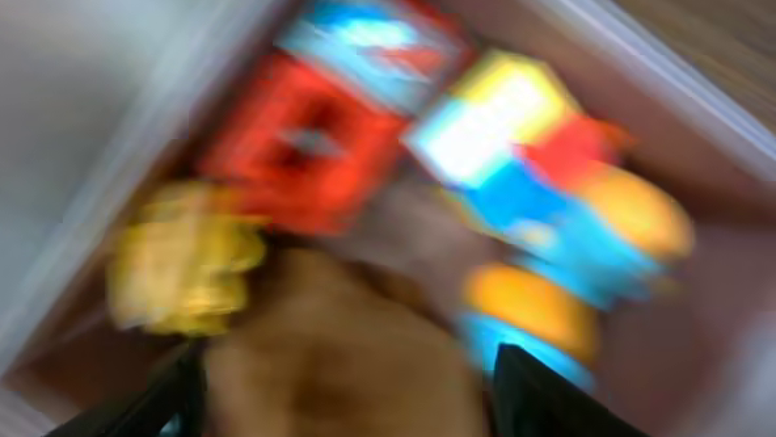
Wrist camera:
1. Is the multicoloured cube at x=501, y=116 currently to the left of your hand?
no
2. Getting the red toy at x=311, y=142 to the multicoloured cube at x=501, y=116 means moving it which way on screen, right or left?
right
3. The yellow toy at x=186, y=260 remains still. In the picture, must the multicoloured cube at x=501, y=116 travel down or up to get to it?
down
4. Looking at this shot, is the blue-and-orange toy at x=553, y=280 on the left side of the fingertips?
no
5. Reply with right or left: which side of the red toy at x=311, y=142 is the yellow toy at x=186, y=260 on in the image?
left
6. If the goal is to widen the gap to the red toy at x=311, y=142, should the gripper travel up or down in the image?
down
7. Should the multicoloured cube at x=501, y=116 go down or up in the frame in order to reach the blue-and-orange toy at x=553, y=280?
down
